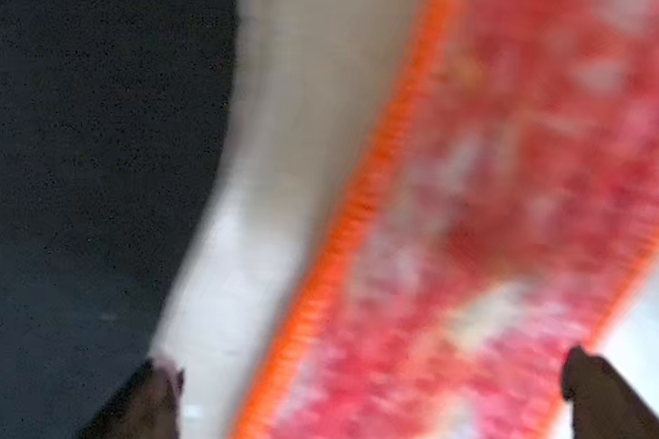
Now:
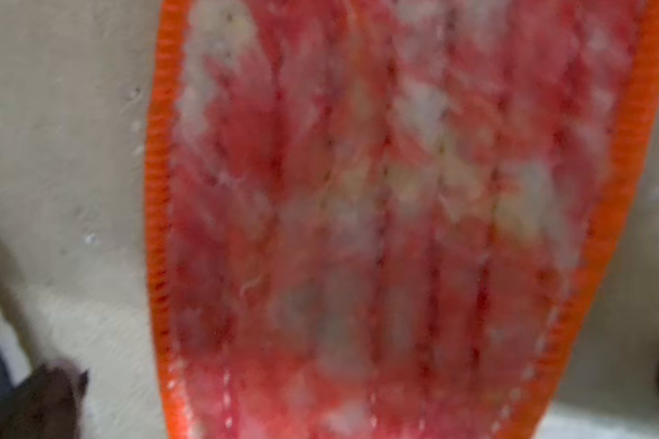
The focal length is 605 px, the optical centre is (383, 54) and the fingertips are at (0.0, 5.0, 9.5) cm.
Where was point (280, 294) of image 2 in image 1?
out of view
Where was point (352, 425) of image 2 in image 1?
[602, 84]
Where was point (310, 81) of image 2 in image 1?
out of view
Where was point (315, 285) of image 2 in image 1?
out of view
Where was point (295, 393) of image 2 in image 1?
[560, 36]
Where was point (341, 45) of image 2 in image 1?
out of view
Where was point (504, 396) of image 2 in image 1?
out of view
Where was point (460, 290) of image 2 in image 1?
out of view
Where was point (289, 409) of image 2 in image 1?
[547, 51]
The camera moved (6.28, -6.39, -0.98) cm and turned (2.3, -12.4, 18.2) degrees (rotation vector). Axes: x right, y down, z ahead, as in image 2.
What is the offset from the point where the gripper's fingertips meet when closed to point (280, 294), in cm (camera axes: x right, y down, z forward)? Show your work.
Same point in image 1: out of view, so can't triangulate
Depth by eye ~ 9.7 cm
Right of the camera ~ -1.6 cm
Down from the camera ~ 3.6 cm
Offset = (right, down, depth) - fingertips = (-1.6, 3.6, 9.7) - (0.0, 5.0, 9.5) = (-1.6, -1.4, 0.2) cm
Between the fingers? maybe
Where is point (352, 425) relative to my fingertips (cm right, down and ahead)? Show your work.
Same point in image 1: (602, 84)
Lens distortion: small
Corrected for the turn = (602, 84) rotated by (-2.3, 12.4, -18.2) degrees = (766, 13)
Shift in x = 766 - 352 = 414 px
Pixels from centre = 766 - 383 = 383 px
Depth = (focal length * move right - pixels from centre * move ahead) / shift = (605 * 6.28 - 383 * (-0.98)) / 414 = (3799.4 - (-375.34)) / 414 = 4174.74 / 414 = 10.1 cm
Right of the camera ~ -0.5 cm
Down from the camera ~ 5.8 cm
Offset = (right, down, depth) - fingertips = (-0.5, 5.8, 10.1) - (0.0, 5.0, 9.5) = (-0.5, 0.8, 0.6) cm
Between the fingers? yes
